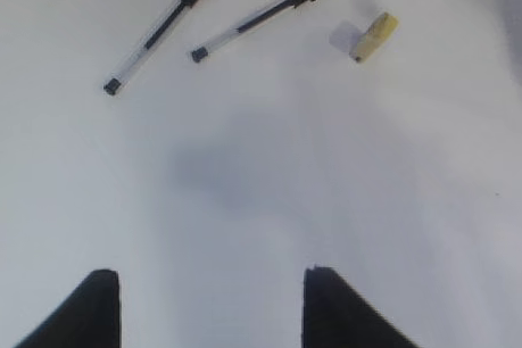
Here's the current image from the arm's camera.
[request] How far are the tips of the gripper jaws from the pale yellow eraser? (in cm) Digits only.
[reply] 29.3
